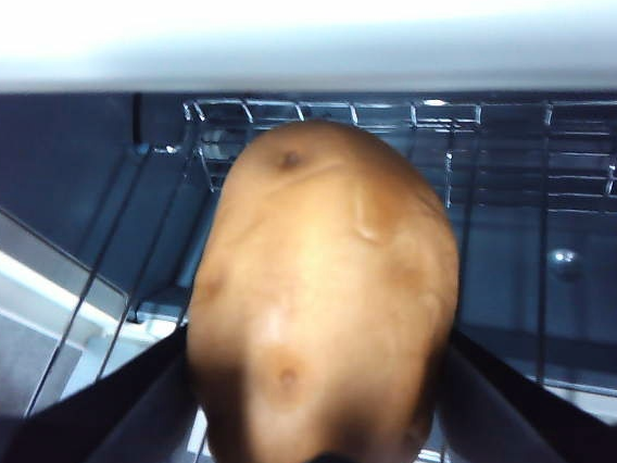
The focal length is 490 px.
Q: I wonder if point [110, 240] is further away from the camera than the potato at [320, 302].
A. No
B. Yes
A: B
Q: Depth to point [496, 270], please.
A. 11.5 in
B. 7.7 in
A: B
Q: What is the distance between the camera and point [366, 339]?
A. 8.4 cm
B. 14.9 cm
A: A
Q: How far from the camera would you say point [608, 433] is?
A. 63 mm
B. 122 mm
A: A
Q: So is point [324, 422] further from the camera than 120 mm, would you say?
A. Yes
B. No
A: B
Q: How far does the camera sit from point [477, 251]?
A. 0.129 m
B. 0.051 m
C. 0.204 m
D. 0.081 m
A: C
